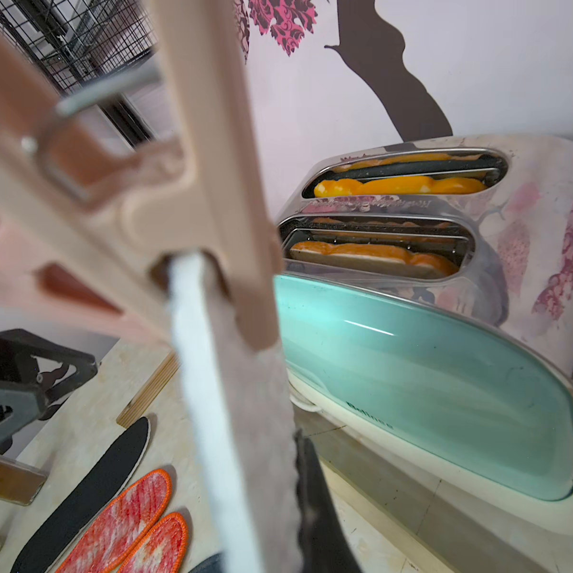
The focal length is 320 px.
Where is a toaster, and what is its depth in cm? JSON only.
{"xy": [463, 356], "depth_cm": 14.4}
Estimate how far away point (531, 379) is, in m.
0.133
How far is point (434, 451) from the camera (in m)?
0.240
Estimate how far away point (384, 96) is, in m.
0.326
